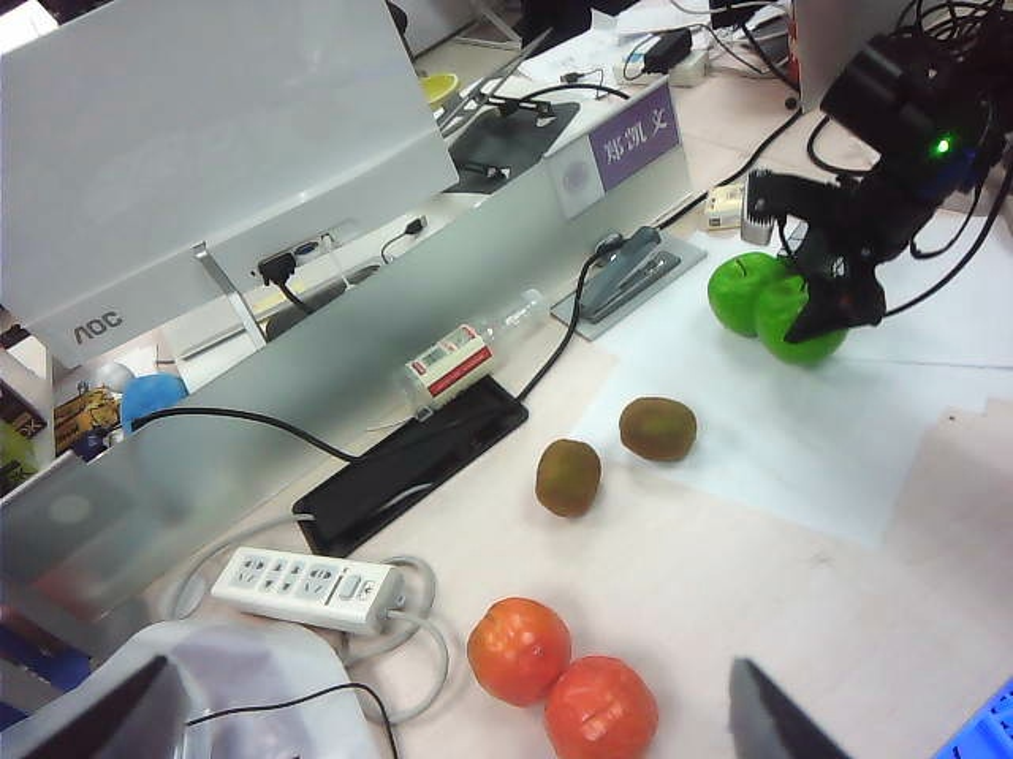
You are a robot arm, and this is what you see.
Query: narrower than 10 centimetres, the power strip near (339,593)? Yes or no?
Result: yes
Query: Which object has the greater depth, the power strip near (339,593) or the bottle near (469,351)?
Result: the bottle
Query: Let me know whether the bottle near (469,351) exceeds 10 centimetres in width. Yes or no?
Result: no
